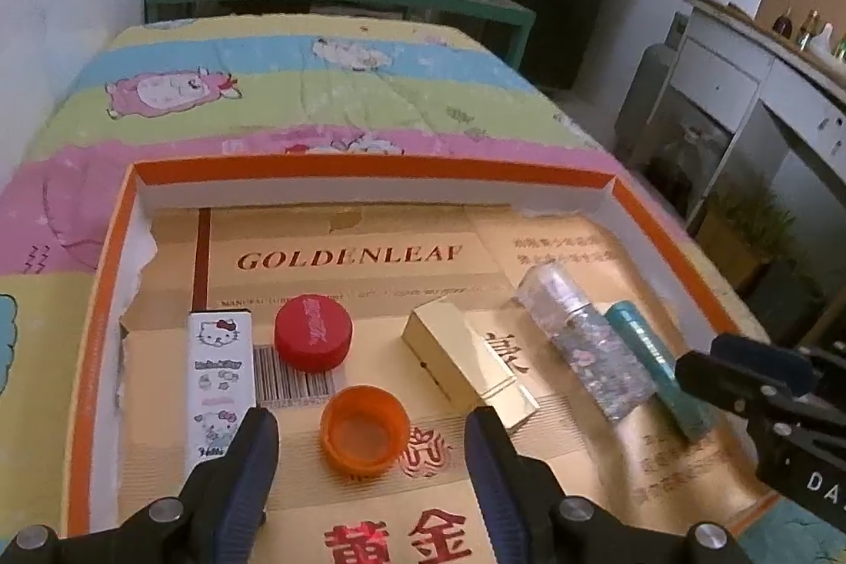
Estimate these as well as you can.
### If a pointer landed on the glittery gloss tube when it was meant for the red cap @ (314,332), which direction would correct it, right or left? Return JSON.
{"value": "left"}

### With 12 o'clock as straight ahead, which is closer to the direction of the glittery gloss tube for a viewer in front of the camera looking back at it: 9 o'clock or 3 o'clock? Return JSON.
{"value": "9 o'clock"}

### Relative to the orange-rimmed tray @ (95,374), is steering to the left a move away from or toward it? Return JSON.
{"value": "toward"}

